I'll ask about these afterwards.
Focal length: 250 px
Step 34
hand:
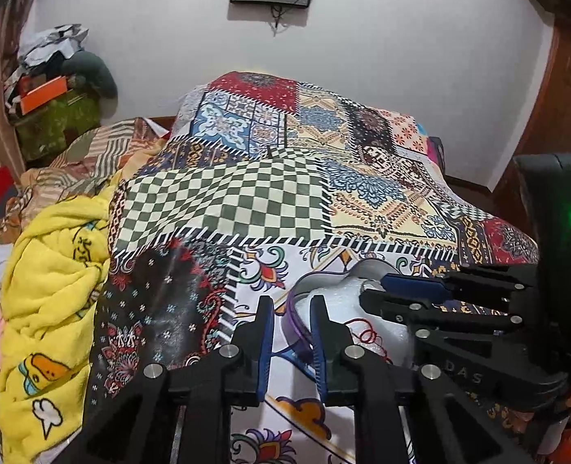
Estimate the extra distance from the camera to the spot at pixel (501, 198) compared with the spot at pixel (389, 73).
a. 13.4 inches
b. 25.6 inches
a

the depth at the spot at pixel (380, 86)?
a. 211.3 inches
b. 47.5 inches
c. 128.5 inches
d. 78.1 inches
b

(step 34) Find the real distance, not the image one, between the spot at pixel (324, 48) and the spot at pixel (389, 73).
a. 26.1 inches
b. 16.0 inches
b

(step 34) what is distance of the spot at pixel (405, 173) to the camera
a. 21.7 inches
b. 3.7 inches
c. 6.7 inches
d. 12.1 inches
a

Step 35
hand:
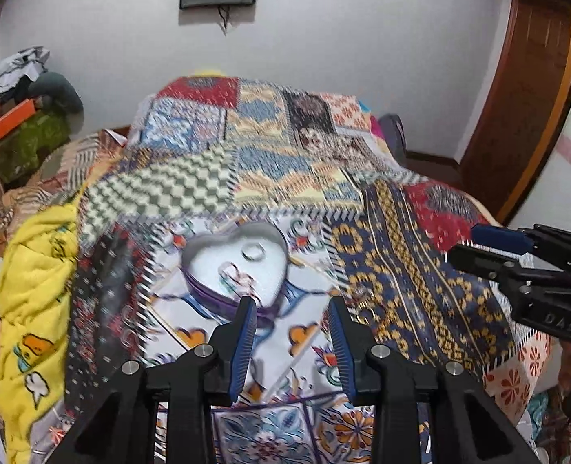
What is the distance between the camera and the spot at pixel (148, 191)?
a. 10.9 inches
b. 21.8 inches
a

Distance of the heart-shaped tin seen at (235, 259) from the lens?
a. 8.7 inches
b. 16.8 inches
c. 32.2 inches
a

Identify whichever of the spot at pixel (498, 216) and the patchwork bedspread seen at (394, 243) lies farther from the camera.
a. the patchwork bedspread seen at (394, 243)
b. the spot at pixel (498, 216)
b

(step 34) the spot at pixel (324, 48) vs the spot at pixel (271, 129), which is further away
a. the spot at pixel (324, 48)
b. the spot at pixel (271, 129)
a

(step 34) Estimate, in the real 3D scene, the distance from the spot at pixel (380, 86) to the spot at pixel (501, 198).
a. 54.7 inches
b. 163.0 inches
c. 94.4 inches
a

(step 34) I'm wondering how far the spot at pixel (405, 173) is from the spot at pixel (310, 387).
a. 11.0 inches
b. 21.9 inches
b

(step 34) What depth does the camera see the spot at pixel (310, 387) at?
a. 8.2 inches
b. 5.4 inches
b

